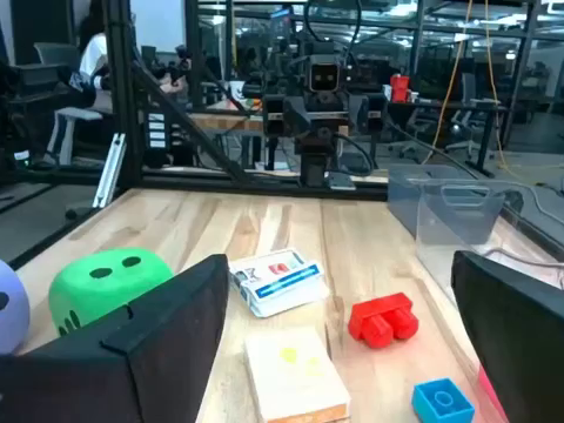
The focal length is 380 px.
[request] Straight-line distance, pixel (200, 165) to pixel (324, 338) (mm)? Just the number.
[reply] 658
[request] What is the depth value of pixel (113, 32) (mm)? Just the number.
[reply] 666
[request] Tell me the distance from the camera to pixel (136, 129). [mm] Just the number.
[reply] 736
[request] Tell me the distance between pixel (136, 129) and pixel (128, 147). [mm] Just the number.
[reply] 37
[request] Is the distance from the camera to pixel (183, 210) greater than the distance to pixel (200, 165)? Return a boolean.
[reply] False
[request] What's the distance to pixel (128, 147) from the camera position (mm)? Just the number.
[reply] 742
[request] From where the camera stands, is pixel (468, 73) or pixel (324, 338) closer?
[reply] pixel (324, 338)
